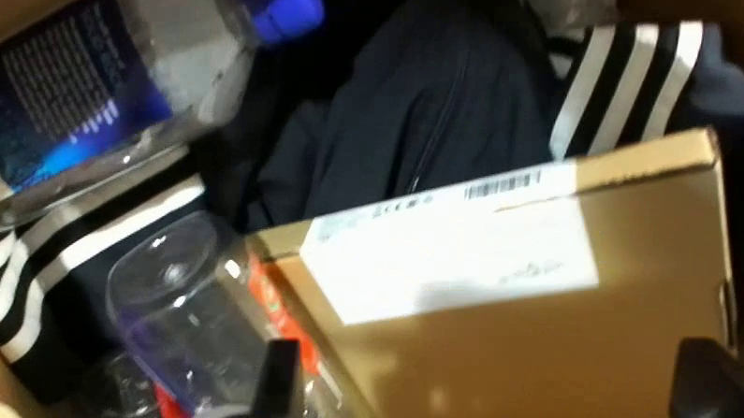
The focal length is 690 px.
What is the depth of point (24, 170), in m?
0.257
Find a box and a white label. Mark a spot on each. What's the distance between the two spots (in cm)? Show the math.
Box: at (503, 292), depth: about 30.8 cm
White label: at (474, 243), depth: about 29.2 cm
Gap in the image plane: about 2.6 cm
Depth gap = 30.8 - 29.2 = 1.6 cm
Distance = sqrt(gap in the image plane^2 + depth gap^2) = sqrt(2.6^2 + 1.6^2) = 3.1 cm
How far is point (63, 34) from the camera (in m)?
0.235
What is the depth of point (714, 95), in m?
0.308
